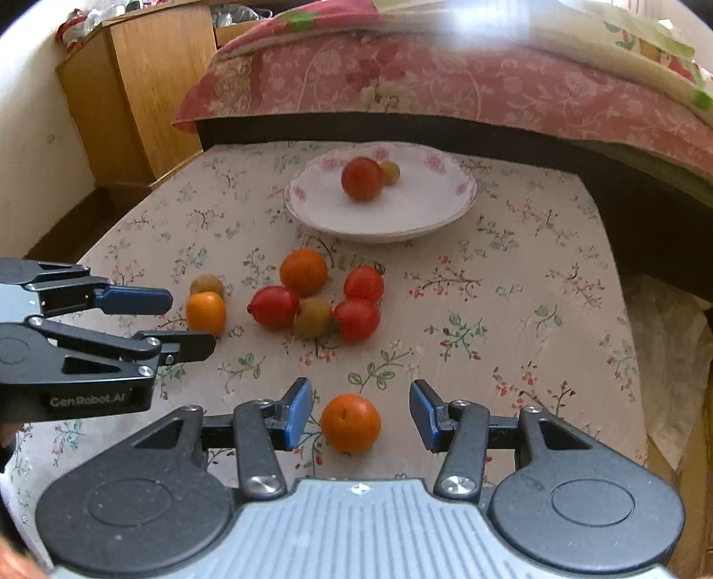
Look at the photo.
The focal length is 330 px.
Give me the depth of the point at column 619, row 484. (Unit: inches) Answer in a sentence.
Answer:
The depth of the point at column 619, row 484 is 1.8 inches.
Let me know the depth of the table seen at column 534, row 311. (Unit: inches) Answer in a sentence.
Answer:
Seen from the camera, the table seen at column 534, row 311 lies at a depth of 8.8 inches.
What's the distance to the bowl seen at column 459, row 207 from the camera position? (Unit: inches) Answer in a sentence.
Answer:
The bowl seen at column 459, row 207 sits 10.5 inches from the camera.
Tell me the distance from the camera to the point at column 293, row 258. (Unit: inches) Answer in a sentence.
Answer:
The point at column 293, row 258 is at a depth of 9.6 inches.
